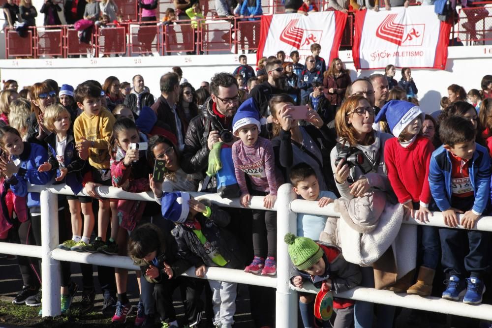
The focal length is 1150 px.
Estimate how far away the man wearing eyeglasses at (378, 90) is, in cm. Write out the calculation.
Endpoints: (371, 75), (377, 112)
True span ≈ 39.6 cm
Apparent span = √((377 - 371)² + (112 - 75)²) = 37 px
Distance = focal length · true span / apparent span = 1150 · 39.6 / 37 = 1230.8 cm
